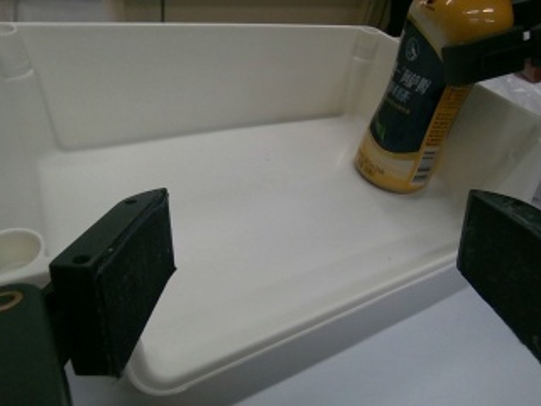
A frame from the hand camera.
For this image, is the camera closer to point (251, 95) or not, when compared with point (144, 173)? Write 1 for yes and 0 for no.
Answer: 0
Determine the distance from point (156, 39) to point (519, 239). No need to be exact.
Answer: The actual distance between point (156, 39) and point (519, 239) is close to 0.25 m.
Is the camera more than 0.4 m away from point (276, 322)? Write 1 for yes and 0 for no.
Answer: 0
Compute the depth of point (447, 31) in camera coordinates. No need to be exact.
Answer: Point (447, 31) sits 0.21 m from the camera.
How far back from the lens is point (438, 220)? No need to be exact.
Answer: Relative to the camera, point (438, 220) sits at a depth of 0.26 m.
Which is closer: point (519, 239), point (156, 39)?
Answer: Looking at point (519, 239) and point (156, 39), what sits nearer the lens is point (519, 239).
